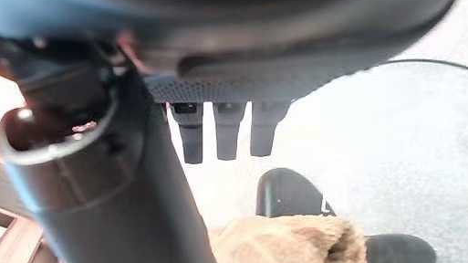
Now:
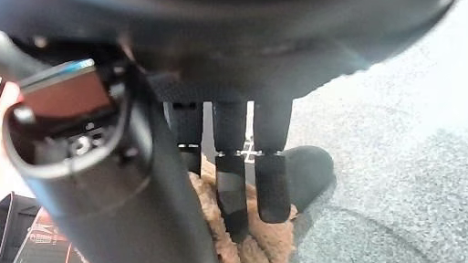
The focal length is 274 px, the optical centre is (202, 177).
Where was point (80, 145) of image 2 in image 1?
moved
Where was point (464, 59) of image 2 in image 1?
out of view
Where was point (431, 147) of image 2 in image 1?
out of view
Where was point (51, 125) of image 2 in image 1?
on the gripper
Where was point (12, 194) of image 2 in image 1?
hidden
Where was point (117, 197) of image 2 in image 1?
on the gripper
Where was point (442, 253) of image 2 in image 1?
out of view
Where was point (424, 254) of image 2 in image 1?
out of view
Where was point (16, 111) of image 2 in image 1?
on the gripper
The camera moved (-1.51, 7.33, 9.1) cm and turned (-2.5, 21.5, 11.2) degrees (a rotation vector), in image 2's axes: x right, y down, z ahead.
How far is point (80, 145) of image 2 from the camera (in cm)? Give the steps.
Same point in image 1: it moved, so can't triangulate
Depth ≈ 5.8 cm
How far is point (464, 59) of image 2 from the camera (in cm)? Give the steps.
Same point in image 1: out of view, so can't triangulate
Depth ≈ 40.8 cm
